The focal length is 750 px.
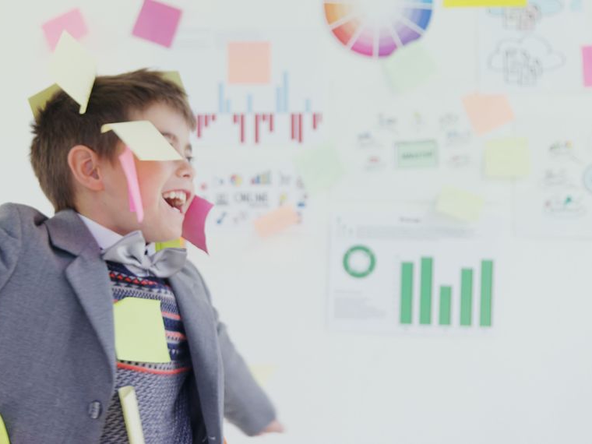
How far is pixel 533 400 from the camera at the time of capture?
1.48 metres

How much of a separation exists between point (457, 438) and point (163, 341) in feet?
2.54

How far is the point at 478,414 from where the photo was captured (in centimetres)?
148

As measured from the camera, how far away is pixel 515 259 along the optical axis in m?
1.49

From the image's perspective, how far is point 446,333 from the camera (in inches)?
58.6

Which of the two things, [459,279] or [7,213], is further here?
[459,279]

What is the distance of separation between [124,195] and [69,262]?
13cm

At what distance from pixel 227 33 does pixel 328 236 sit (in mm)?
462

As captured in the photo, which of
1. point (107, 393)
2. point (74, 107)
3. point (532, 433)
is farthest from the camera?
point (532, 433)

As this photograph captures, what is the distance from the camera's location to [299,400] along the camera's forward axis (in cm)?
150

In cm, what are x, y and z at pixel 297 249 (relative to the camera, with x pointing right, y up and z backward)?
(0, -6, -151)

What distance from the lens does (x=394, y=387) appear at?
1.49 m

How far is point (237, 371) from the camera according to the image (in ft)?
3.81

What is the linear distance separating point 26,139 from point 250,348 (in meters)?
0.65

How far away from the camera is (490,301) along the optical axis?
1.48 m

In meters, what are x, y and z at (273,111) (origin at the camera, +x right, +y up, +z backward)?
(-0.05, 0.22, -1.51)

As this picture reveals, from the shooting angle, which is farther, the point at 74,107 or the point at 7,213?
the point at 74,107

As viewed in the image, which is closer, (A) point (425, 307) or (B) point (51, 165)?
(B) point (51, 165)

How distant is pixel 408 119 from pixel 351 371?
514mm

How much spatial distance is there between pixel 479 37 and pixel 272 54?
41cm

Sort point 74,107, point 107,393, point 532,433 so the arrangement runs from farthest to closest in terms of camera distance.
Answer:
point 532,433 > point 74,107 > point 107,393

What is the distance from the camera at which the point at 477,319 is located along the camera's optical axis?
1.48m

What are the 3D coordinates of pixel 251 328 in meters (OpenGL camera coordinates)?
(-0.09, -0.22, -1.51)
